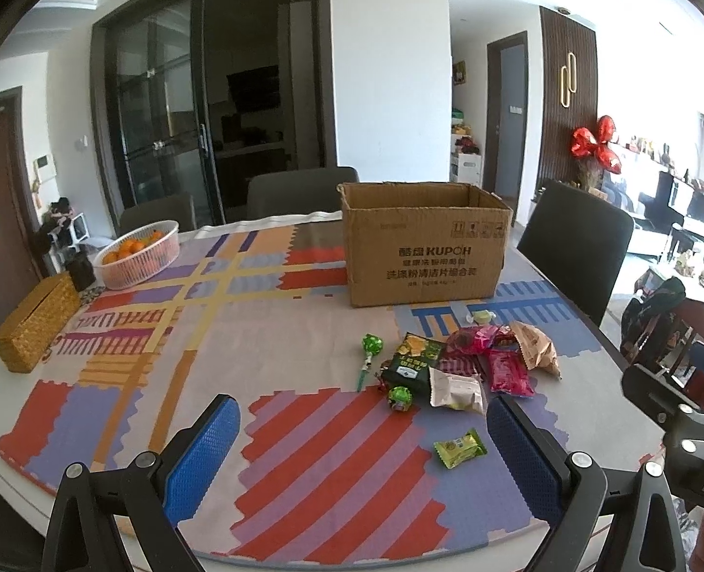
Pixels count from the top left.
Operator: From where this photo was taken, how far away is the spot at pixel (438, 63)?
Robot: roughly 1174 mm
Operator: what is distance of the spot at pixel (417, 539) to the camera
Robot: roughly 167 mm
Operator: What depth does the camera see the spot at pixel (326, 441) at?
Robot: roughly 258 mm
Operator: Quick one: depth of the spot at pixel (418, 331)?
Robot: roughly 386 mm
Operator: Does the spot at pixel (254, 409) sit beyond the 600 mm mark from the camera? Return a boolean.
Robot: false
Operator: the depth at the spot at pixel (276, 424)?
Robot: roughly 275 mm
Operator: The spot at pixel (430, 305) is how far from the camera?
Robot: roughly 435 mm
